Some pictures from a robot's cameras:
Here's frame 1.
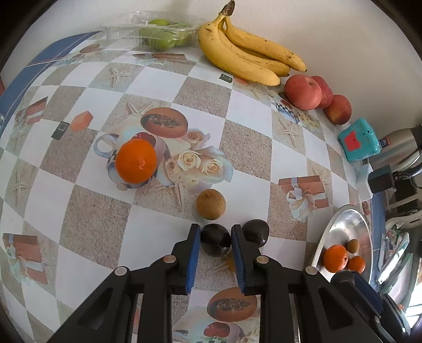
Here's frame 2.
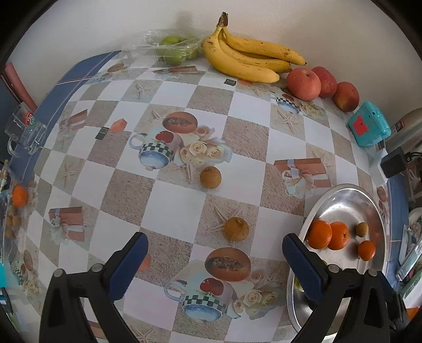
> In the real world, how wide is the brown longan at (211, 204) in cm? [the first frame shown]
Around 2.6 centimeters.
